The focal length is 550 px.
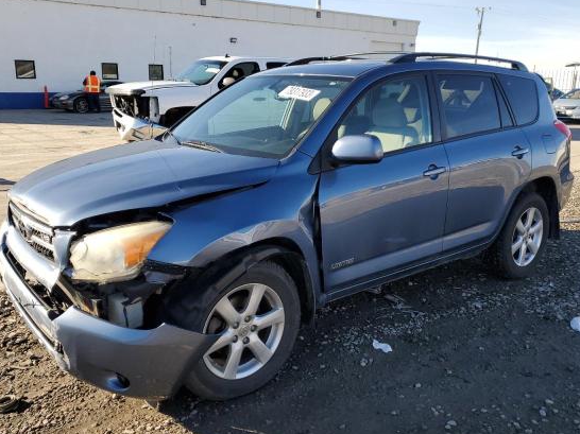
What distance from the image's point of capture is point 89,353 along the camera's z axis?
8.29ft

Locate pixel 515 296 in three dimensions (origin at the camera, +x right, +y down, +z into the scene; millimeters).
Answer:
(1868, 660, 4598)

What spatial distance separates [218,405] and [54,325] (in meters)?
0.99

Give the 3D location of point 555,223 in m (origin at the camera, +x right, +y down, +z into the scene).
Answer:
(2.45, 0.06, 5.15)

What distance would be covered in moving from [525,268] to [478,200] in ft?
3.54

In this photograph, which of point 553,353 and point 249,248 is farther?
point 553,353

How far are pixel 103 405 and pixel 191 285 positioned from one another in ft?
3.14

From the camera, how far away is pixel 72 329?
2.54 metres

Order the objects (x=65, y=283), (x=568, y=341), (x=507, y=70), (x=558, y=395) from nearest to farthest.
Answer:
1. (x=65, y=283)
2. (x=558, y=395)
3. (x=568, y=341)
4. (x=507, y=70)

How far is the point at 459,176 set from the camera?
4086 millimetres

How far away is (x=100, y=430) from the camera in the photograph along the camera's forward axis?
281 centimetres

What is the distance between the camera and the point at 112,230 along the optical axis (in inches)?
103

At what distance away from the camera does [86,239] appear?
8.62 ft

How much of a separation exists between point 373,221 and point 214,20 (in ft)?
101

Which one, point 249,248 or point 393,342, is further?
point 393,342

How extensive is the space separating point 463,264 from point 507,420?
248 cm

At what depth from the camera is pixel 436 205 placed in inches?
155

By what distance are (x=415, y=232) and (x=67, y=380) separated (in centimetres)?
243

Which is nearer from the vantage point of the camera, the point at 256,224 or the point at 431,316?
the point at 256,224

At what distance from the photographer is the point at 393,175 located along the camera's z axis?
11.9 feet

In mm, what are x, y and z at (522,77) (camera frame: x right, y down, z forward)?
(2083, -1249, 5018)

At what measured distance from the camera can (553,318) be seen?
4211 millimetres

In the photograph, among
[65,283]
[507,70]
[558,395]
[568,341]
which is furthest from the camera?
[507,70]
